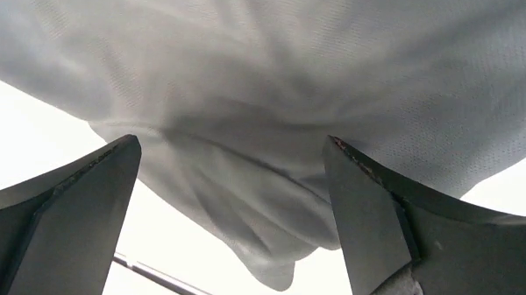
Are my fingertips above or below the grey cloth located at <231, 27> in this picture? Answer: In the picture, the fingertips are below the grey cloth located at <231, 27>.
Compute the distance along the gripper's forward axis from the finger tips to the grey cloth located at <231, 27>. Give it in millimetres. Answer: 42 mm along the approach axis.
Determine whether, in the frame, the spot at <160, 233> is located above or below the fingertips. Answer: The spot at <160, 233> appears below the fingertips in the frame.
